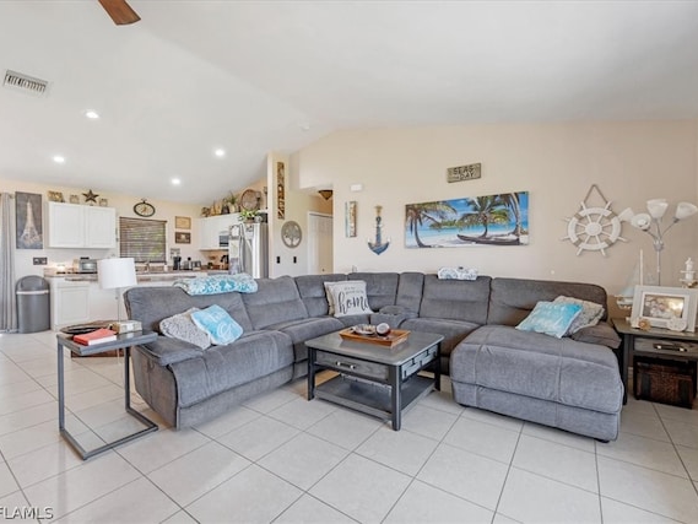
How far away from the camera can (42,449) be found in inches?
81.8

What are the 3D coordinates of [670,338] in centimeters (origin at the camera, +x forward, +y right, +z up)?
(230, 232, -55)

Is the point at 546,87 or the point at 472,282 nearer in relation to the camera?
the point at 546,87

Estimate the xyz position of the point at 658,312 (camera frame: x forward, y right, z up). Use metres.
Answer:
(2.52, 2.44, -0.40)

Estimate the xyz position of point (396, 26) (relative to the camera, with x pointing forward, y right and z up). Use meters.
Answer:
(2.32, 0.34, 1.67)

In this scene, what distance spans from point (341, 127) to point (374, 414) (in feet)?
13.7

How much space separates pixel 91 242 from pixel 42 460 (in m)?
4.88

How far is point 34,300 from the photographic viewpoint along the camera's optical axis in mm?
5148

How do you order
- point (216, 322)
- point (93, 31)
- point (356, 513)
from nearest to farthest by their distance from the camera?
point (356, 513) → point (216, 322) → point (93, 31)

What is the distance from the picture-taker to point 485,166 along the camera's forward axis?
12.7 ft

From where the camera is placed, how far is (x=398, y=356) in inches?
91.1

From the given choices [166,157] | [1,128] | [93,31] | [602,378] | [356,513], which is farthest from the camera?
[166,157]

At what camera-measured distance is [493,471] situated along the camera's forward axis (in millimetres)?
1783

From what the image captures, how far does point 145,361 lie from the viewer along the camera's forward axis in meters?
2.44

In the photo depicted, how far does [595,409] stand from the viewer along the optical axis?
198 cm

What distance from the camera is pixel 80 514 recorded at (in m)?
1.55

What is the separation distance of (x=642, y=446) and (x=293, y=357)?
8.23 ft

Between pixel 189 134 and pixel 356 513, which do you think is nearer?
pixel 356 513

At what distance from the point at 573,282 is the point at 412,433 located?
7.50 feet

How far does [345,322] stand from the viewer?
3.63m

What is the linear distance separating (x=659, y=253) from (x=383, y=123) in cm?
335

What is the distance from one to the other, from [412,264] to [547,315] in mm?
1941

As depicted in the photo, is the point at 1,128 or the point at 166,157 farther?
the point at 166,157
